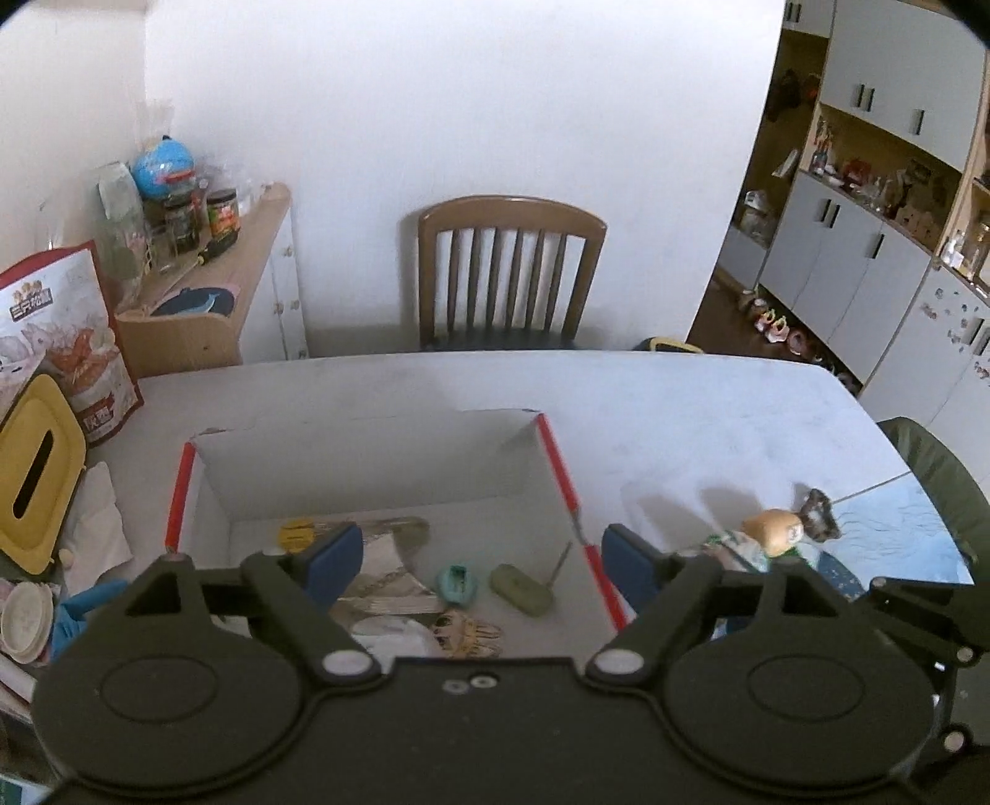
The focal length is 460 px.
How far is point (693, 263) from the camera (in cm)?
130.9
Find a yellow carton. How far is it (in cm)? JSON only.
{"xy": [299, 533], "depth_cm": 33.5}
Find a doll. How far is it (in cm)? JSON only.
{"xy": [765, 536], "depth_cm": 37.2}
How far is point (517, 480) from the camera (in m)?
0.408
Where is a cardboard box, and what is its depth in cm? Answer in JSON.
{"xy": [365, 456], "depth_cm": 35.0}
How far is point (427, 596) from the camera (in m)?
0.319
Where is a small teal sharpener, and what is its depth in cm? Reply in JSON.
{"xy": [458, 584], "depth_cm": 34.2}
